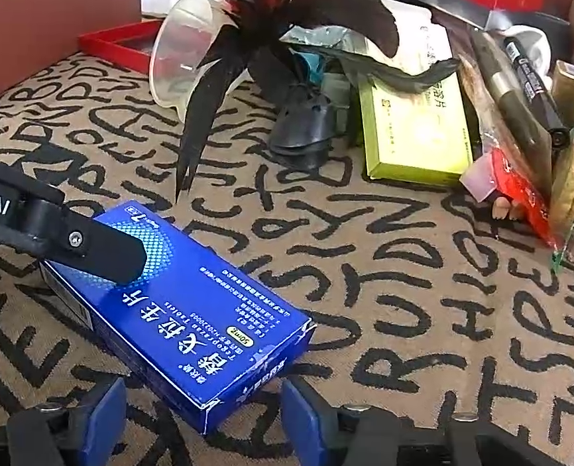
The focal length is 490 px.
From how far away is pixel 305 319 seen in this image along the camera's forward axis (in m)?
0.174

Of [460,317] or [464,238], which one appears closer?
[460,317]

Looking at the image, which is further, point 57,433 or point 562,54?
point 562,54

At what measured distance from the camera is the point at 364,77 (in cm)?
30.3

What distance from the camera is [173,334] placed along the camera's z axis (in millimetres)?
159

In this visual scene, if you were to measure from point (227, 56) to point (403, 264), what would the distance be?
0.148m

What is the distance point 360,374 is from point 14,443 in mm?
136

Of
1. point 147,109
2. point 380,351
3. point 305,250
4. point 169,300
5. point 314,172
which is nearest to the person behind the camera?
point 169,300

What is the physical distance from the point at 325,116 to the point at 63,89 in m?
0.221

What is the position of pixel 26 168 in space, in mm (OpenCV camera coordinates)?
(-158, -42, 272)

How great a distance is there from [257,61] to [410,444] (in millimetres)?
290

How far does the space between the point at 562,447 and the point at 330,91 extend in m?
0.270

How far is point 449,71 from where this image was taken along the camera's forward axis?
30.2 centimetres

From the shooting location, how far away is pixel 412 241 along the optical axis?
0.835 ft

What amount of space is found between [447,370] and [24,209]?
16.3 centimetres

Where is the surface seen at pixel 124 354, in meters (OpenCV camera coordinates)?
(-0.056, 0.042, 0.163)

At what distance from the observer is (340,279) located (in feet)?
0.743

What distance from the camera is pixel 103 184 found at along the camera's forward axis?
0.874 ft

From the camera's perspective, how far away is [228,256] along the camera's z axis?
231 mm

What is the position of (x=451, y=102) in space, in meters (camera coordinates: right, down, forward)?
(0.108, -0.085, 0.303)

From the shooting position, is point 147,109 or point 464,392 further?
point 147,109

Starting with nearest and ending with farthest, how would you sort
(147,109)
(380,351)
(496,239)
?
(380,351), (496,239), (147,109)

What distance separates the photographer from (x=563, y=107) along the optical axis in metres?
0.302
